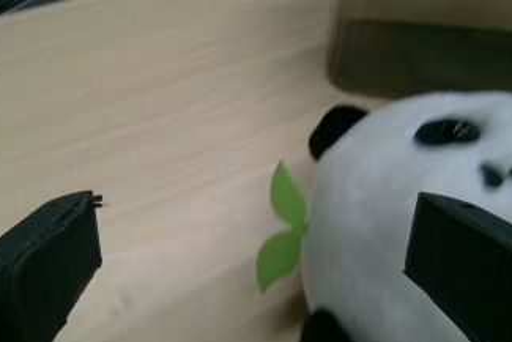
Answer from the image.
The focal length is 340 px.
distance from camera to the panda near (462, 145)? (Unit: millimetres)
116 mm

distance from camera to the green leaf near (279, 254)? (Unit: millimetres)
163 mm

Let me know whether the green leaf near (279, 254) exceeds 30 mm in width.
no

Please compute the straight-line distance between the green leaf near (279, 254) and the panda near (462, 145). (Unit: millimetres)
85 mm

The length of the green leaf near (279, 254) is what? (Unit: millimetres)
27 mm

